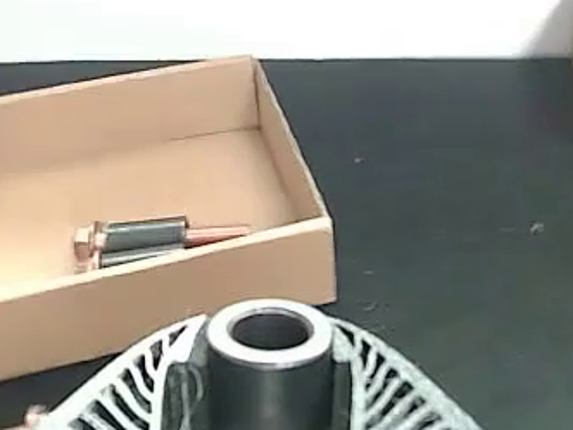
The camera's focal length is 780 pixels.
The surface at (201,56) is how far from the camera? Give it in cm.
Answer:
I'd say 50.8cm.
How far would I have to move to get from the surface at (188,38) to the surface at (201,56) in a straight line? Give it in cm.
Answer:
Estimated: 1.3cm.
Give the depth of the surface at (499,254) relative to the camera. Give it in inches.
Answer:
Roughly 13.1in.
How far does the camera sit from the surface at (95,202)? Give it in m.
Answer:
Close to 0.386m.
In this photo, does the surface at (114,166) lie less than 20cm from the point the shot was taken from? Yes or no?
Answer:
No.
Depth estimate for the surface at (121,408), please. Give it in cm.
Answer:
The depth is 10.7cm.
